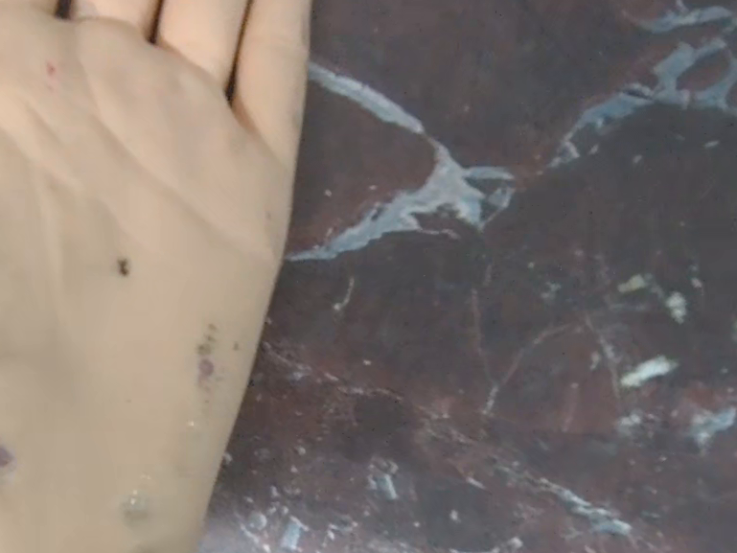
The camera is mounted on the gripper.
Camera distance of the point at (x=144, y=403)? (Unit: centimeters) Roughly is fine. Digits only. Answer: 10
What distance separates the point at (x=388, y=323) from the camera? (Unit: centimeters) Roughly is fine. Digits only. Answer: 15
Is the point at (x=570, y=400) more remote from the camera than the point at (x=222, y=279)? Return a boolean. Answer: true
